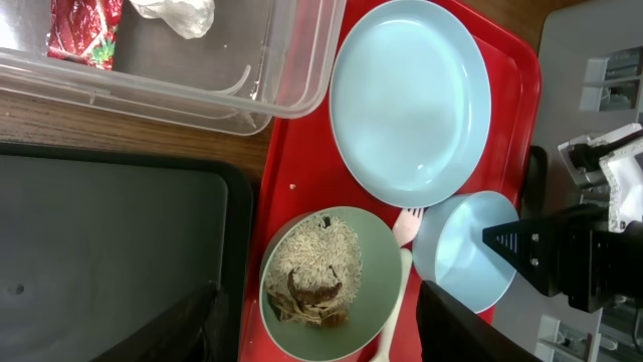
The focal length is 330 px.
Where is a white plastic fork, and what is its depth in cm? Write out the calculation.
Position in the image: (409, 219)
Endpoints: (396, 219), (418, 230)
Apparent size = sqrt((418 - 396)**2 + (230 - 219)**2) = 25 px
Actual size ~ 2.5 cm
Distance = focal length * actual size / apparent size = 330 * 2.5 / 25 = 33.0 cm
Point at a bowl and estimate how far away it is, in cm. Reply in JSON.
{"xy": [308, 342], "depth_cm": 25.1}
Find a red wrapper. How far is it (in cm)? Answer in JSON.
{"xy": [85, 19], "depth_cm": 18.7}
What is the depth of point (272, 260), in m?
0.25
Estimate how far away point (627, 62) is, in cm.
31.6
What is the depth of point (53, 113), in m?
0.20
